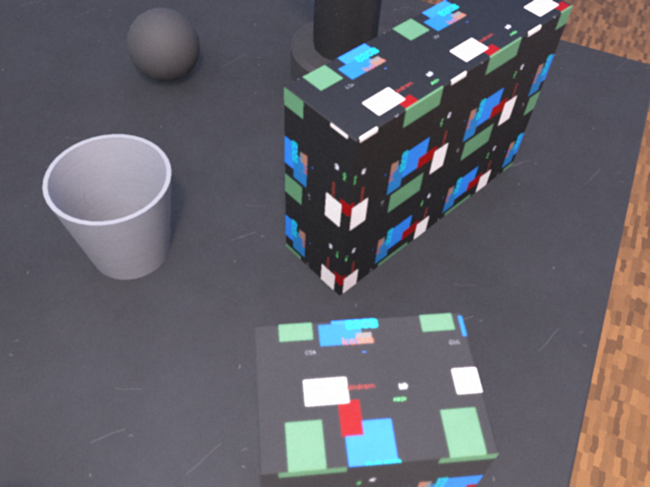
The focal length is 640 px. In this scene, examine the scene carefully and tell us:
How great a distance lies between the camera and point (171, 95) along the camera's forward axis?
61.6 cm

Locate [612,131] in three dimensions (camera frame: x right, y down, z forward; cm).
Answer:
(27.2, -10.6, 61.0)

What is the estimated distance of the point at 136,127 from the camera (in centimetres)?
58.7

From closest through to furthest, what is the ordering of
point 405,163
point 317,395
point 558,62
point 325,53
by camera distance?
point 317,395 < point 405,163 < point 325,53 < point 558,62

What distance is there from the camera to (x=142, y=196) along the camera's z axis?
1.637 ft

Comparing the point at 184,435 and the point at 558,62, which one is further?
the point at 558,62

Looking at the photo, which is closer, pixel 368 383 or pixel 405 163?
pixel 368 383

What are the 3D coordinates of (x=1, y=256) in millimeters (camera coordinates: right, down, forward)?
(-248, 10, 494)

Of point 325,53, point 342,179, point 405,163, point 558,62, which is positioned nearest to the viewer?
point 342,179

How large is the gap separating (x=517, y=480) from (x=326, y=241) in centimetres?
19.8

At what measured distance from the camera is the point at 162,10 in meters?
0.588

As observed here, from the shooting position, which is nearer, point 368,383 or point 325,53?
point 368,383

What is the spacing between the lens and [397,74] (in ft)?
1.299

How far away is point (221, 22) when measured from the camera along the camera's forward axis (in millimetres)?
692

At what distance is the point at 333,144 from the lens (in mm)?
378

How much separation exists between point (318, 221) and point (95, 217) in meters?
0.180

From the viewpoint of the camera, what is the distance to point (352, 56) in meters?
0.405

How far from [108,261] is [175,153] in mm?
144

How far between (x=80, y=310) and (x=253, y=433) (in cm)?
15.9

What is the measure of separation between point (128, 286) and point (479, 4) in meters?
0.324

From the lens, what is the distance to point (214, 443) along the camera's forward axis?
0.412 meters

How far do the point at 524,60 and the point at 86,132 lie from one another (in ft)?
1.241

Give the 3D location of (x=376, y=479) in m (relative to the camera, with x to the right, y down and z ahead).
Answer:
(0.021, 0.096, 0.263)
